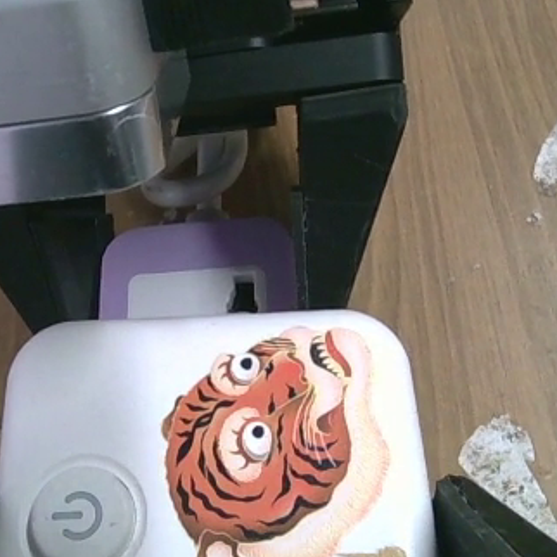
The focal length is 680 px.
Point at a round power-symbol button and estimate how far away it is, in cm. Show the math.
Pixel: (83, 511)
Opposite edges: (37, 497), (128, 542)
Size in pixels = sqrt((128 - 37)**2 + (542 - 497)**2) = 102 px
Physical size ~ 1.3 cm
Depth = focal length * physical size / size in pixels = 680 * 1.3 / 102 = 8.7 cm
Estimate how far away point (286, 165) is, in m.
0.214
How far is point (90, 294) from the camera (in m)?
0.167
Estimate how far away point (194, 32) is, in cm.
7.5
